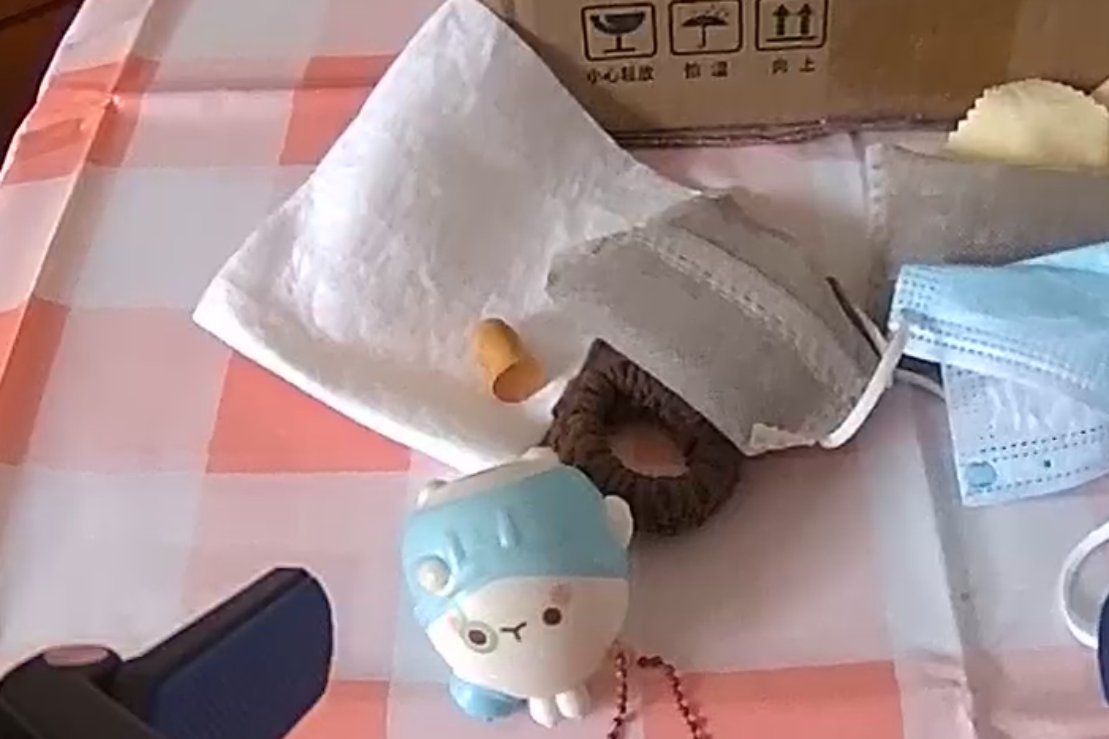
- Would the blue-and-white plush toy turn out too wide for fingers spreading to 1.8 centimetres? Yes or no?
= yes
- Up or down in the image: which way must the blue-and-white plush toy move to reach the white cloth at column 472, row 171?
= up
